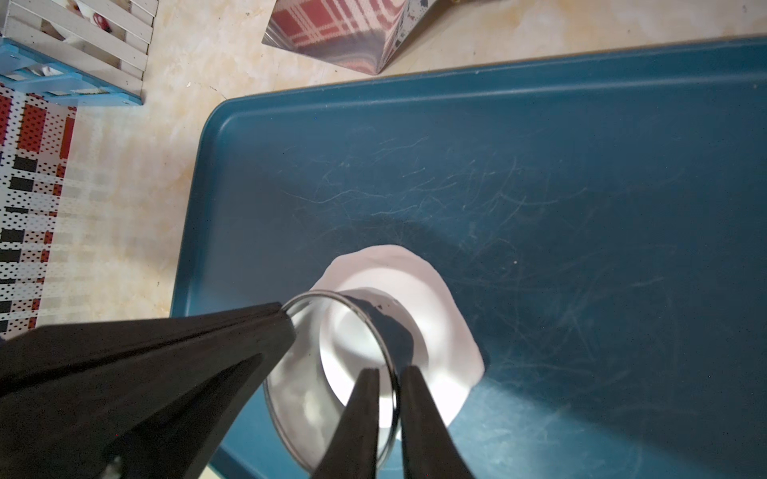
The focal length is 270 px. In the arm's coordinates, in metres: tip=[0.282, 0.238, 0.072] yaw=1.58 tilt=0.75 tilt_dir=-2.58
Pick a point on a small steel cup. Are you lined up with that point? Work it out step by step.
Small steel cup: at (299, 386)
Where the gripper would land if lowered straight down: (430, 354)
Gap right in the image ≈ -0.060 m
Gap up in the image ≈ -0.014 m
Image right, in the arm's axes = (cos(yaw), sin(yaw)) = (cos(1.58), sin(1.58)) = (-0.009, 1.000)
Image up, in the arm's axes = (-sin(yaw), cos(yaw)) = (-1.000, -0.009)
Move = gap right · image right + gap up · image up = -0.060 · (-0.009, 1.000) + (-0.014) · (-1.000, -0.009) = (0.015, -0.060) m
Goal = tip + move = (0.282, 0.238) + (0.015, -0.060) = (0.297, 0.178) m
Distance to move = √(0.015² + (-0.060)²) = 0.062 m
Lined up (within 0.02 m)? 0.062 ≥ 0.02, so no
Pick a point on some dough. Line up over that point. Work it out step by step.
Dough: at (436, 323)
Where the gripper would land if lowered straight down: (430, 354)
Gap right in the image ≈ 0.003 m
Gap up in the image ≈ 0.015 m
Image right, in the arm's axes = (cos(yaw), sin(yaw)) = (cos(1.58), sin(1.58)) = (-0.009, 1.000)
Image up, in the arm's axes = (-sin(yaw), cos(yaw)) = (-1.000, -0.009)
Move = gap right · image right + gap up · image up = 0.003 · (-0.009, 1.000) + 0.015 · (-1.000, -0.009) = (-0.015, 0.003) m
Goal = tip + move = (0.282, 0.238) + (-0.015, 0.003) = (0.267, 0.241) m
Distance to move = √((-0.015)² + 0.003²) = 0.015 m
Already lined up (within 0.02 m)? 0.015 < 0.02, so yes
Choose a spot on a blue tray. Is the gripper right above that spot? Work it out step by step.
Blue tray: at (581, 166)
Where the gripper would land if lowered straight down: (430, 354)
Gap right in the image ≈ 0.074 m
Gap up in the image ≈ 0.084 m
Image right, in the arm's axes = (cos(yaw), sin(yaw)) = (cos(1.58), sin(1.58)) = (-0.009, 1.000)
Image up, in the arm's axes = (-sin(yaw), cos(yaw)) = (-1.000, -0.009)
Move = gap right · image right + gap up · image up = 0.074 · (-0.009, 1.000) + 0.084 · (-1.000, -0.009) = (-0.085, 0.073) m
Goal = tip + move = (0.282, 0.238) + (-0.085, 0.073) = (0.197, 0.311) m
Distance to move = √((-0.085)² + 0.073²) = 0.112 m
Lined up (within 0.02 m)? 0.112 ≥ 0.02, so no
